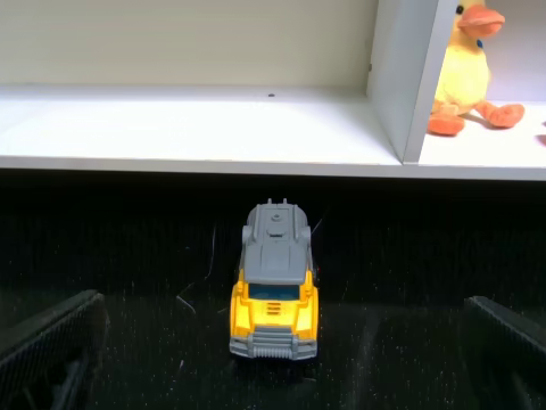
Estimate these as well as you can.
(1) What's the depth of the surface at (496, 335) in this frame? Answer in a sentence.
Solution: The depth is 8.3 centimeters.
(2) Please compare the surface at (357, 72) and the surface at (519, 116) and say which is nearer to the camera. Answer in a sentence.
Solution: The surface at (519, 116) is closer.
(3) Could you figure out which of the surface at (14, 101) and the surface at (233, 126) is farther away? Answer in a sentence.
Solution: My answer is the surface at (14, 101).
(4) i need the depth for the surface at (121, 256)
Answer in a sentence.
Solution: It's about 33.9 centimeters away.
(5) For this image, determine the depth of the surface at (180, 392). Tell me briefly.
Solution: Estimated at 23.4 centimeters.
